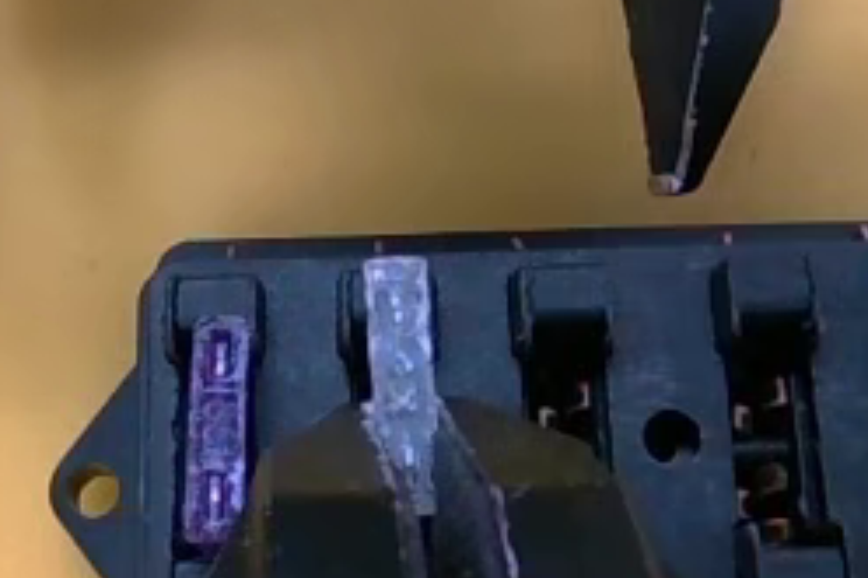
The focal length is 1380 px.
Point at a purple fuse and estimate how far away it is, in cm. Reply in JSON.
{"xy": [218, 422], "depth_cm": 11.2}
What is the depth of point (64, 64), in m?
0.16
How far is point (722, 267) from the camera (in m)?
0.11
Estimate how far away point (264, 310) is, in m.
0.12
